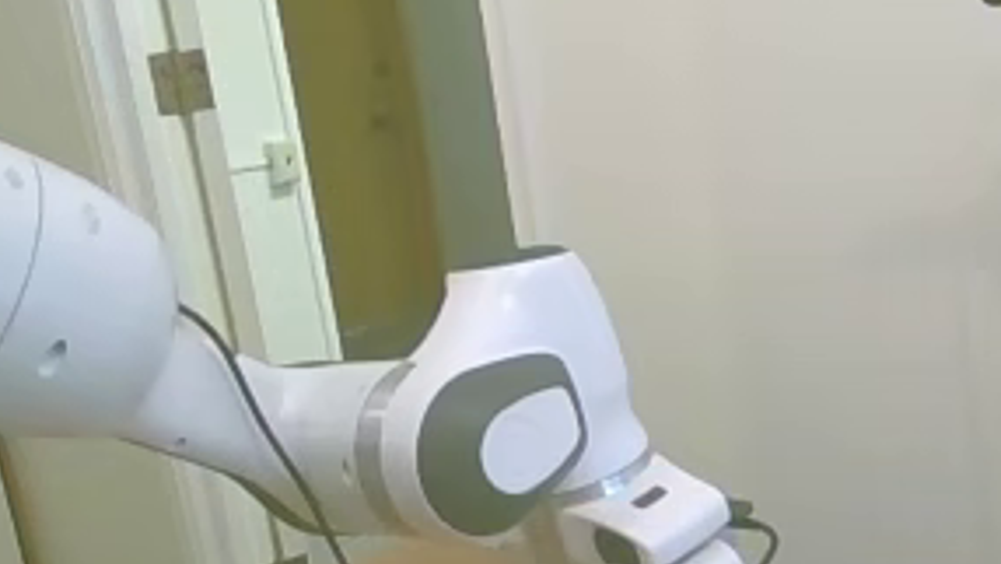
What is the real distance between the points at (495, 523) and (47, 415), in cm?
23.2
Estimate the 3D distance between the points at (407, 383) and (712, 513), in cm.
18.2
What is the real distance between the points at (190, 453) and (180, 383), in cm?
3.9
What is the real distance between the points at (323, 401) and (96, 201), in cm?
21.6
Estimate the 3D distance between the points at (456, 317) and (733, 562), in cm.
20.1
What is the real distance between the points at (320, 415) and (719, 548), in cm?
22.7
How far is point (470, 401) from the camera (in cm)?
67.7
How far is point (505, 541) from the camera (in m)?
0.869
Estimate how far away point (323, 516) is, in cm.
74.3
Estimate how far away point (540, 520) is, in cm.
77.5
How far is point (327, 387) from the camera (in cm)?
74.0
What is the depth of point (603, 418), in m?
0.761
